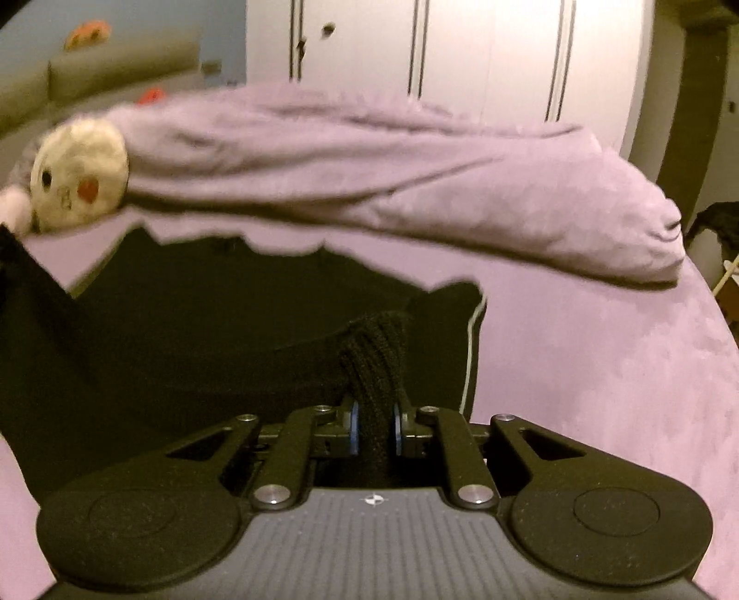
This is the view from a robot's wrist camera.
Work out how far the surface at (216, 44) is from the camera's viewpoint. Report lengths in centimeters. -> From the viewpoint of this photo, the surface at (216, 44) is 155.8 cm away.
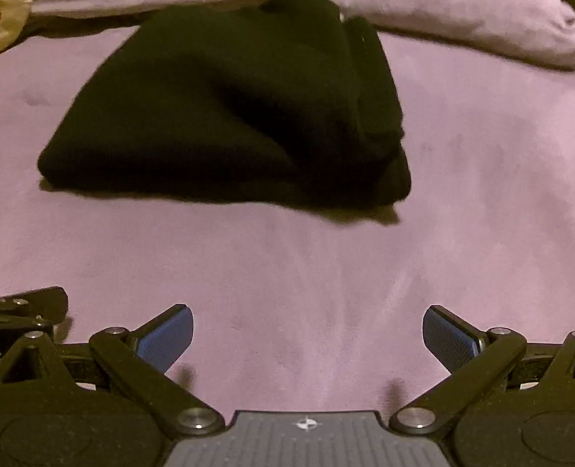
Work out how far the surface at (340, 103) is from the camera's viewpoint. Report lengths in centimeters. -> From the viewpoint of this photo, the surface at (340, 103) is 23.4 cm away.
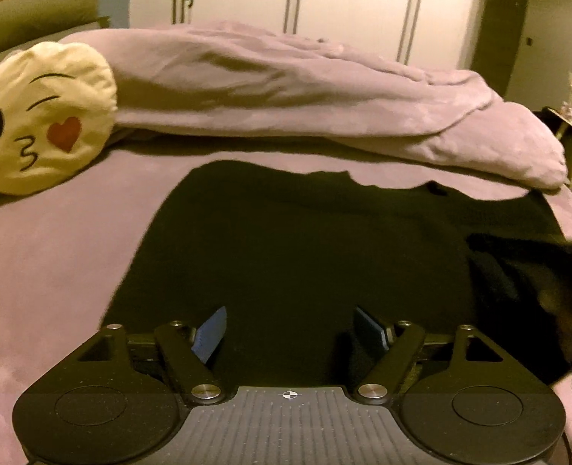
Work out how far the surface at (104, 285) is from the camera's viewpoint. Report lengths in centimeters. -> From the viewpoint of this photo, the surface at (104, 285) is 22.5 cm away.
